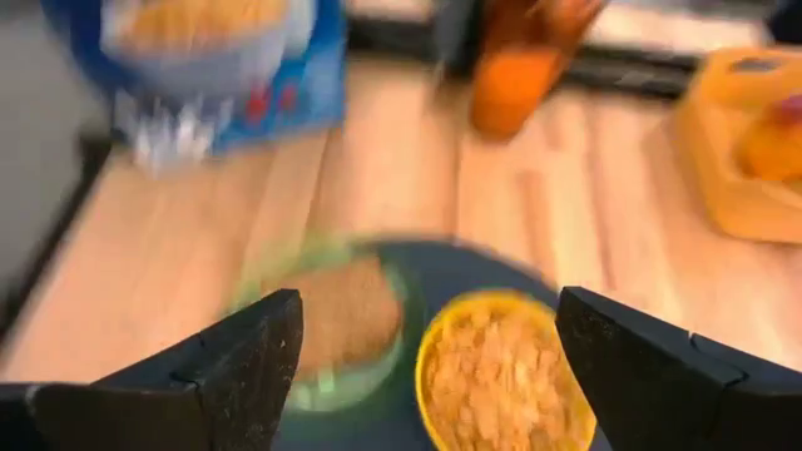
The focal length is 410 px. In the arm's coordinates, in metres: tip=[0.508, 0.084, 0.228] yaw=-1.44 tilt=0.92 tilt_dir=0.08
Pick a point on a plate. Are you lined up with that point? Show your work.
Plate: pixel (359, 378)
Where the gripper would land if lowered straight down: (390, 413)
Offset right in the image ≈ -0.024 m
Offset up in the image ≈ 0.021 m
Image right, in the arm's axes = (cos(yaw), sin(yaw)) = (cos(-1.44), sin(-1.44)) = (0.130, -0.991)
Image up, in the arm's axes = (-sin(yaw), cos(yaw)) = (0.991, 0.130)
Move = offset right * image right + offset up * image up = -0.024 * (0.130, -0.991) + 0.021 * (0.991, 0.130) = (0.018, 0.027) m
Goal = tip + move = (0.508, 0.084) + (0.018, 0.027) = (0.526, 0.111) m
Distance to move = sqrt(0.018^2 + 0.027^2) = 0.032 m
Lined up (within 0.02 m)? 0.032 >= 0.02, so no
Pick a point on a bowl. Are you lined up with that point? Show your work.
Bowl: pixel (501, 376)
Where the gripper would land if lowered straight down: (390, 413)
Offset right in the image ≈ 0.075 m
Offset up in the image ≈ 0.018 m
Image right, in the arm's axes = (cos(yaw), sin(yaw)) = (cos(-1.44), sin(-1.44)) = (0.130, -0.991)
Image up, in the arm's axes = (-sin(yaw), cos(yaw)) = (0.991, 0.130)
Move = offset right * image right + offset up * image up = 0.075 * (0.130, -0.991) + 0.018 * (0.991, 0.130) = (0.028, -0.072) m
Goal = tip + move = (0.508, 0.084) + (0.028, -0.072) = (0.536, 0.012) m
Distance to move = sqrt(0.028^2 + (-0.072)^2) = 0.077 m
Lined up (within 0.02 m)? 0.077 >= 0.02, so no
